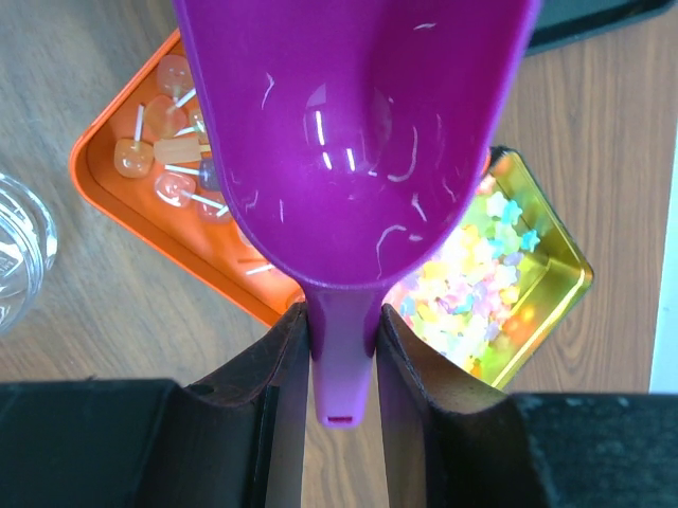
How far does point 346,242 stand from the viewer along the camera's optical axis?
109mm

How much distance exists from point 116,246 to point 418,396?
0.249 meters

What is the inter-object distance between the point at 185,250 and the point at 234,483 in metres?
0.229

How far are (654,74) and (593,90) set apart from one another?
0.079 meters

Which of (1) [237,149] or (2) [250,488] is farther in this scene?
(1) [237,149]

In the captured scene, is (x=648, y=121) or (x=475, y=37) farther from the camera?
(x=648, y=121)

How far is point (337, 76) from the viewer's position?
10.0cm

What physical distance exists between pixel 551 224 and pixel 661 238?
240 mm

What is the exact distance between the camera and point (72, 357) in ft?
0.880

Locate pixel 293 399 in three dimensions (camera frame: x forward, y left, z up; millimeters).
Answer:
(90, 12, -30)

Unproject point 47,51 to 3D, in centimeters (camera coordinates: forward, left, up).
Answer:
(21.7, 15.8, 11.0)

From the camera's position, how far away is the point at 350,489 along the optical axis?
0.406 meters

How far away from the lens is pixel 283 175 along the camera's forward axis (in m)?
0.105

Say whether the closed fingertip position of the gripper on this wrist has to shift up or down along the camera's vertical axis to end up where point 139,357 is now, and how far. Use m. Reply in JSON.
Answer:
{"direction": "down", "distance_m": 0.049}

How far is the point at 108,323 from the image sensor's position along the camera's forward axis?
27.1 cm

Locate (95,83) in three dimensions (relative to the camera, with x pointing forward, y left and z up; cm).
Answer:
(22.9, 14.0, 9.9)

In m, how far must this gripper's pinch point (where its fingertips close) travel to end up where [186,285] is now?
0.172

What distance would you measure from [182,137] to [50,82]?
0.070 meters

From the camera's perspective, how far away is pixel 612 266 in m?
0.459

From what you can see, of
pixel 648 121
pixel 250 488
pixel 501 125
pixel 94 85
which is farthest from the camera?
pixel 648 121

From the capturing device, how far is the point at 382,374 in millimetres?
109

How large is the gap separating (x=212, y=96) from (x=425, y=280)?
27.8 centimetres

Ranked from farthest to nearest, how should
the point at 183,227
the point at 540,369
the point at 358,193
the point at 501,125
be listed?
the point at 540,369 > the point at 501,125 > the point at 183,227 > the point at 358,193

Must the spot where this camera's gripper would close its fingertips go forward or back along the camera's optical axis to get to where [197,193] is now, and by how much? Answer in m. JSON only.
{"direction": "forward", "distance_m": 0.112}

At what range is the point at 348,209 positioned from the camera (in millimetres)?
111

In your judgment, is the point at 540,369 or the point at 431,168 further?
the point at 540,369

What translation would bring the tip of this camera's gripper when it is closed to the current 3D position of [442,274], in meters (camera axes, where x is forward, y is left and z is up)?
(0.199, -0.081, 0.006)
